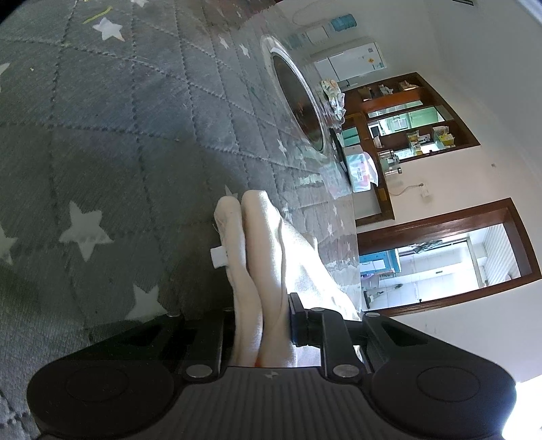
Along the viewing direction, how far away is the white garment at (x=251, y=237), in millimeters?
Its depth is about 135 mm.

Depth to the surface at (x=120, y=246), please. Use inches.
About 3.8 in from the camera.

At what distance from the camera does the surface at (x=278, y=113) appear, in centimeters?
Estimated at 31.2 cm.

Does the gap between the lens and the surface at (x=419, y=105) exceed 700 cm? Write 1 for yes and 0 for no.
0

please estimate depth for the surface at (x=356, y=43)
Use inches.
It's 114.0 in away.

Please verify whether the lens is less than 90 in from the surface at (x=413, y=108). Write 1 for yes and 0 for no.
0

